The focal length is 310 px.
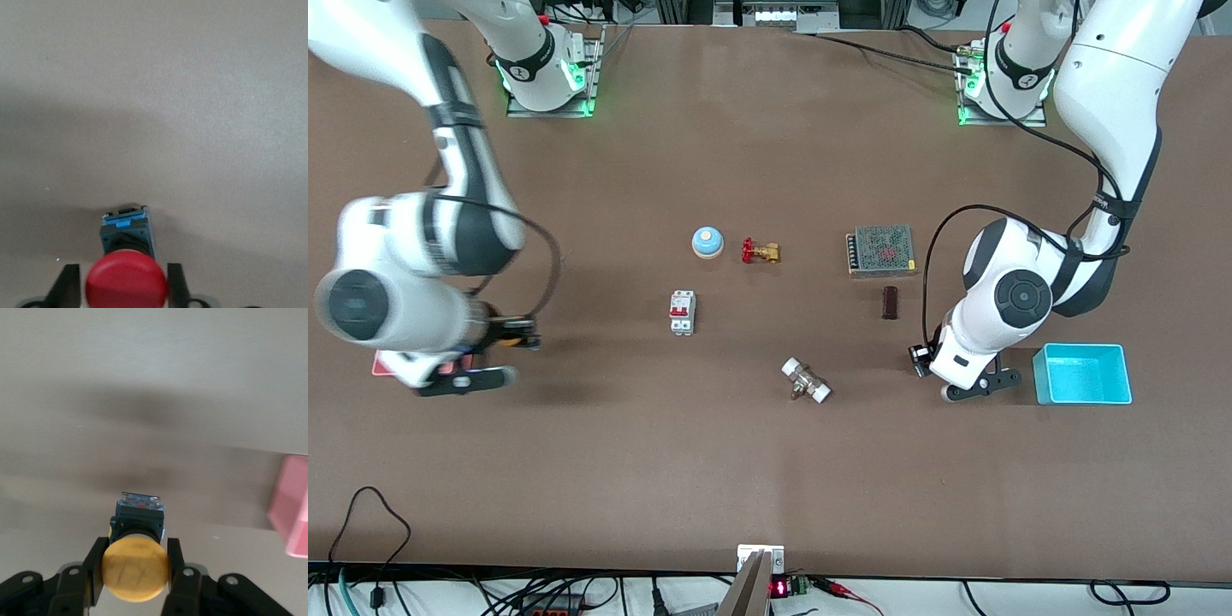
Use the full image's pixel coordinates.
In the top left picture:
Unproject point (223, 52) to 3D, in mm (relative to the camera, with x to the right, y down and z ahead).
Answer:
(44, -64, 202)

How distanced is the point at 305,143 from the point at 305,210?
0.05 m

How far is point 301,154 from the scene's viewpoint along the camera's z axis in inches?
8.43

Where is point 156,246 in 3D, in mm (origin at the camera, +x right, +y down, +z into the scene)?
(1, 65, 215)

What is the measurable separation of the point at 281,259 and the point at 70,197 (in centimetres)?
15.5

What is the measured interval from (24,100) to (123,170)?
0.254ft

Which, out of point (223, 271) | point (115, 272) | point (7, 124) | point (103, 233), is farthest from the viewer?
point (223, 271)

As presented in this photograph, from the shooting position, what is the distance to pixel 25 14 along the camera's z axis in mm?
190

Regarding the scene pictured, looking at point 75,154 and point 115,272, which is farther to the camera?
point 75,154

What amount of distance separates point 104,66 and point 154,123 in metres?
0.05

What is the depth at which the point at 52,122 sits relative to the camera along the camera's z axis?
0.654 ft

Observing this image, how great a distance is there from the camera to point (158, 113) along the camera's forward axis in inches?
8.02

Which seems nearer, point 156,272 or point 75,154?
point 156,272

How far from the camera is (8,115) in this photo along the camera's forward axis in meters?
0.20

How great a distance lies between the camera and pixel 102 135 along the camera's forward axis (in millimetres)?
203

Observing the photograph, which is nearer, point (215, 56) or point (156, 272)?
point (156, 272)

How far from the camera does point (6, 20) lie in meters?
0.19

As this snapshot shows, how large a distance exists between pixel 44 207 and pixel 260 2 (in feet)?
0.63

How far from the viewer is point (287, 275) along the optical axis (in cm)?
22.6

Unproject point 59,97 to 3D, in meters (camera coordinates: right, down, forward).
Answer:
(-0.060, -0.036, 0.198)

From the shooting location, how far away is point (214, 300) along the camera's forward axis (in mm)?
222

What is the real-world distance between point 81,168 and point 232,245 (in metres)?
0.12

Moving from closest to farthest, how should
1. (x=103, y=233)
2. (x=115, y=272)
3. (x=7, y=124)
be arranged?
(x=115, y=272)
(x=103, y=233)
(x=7, y=124)
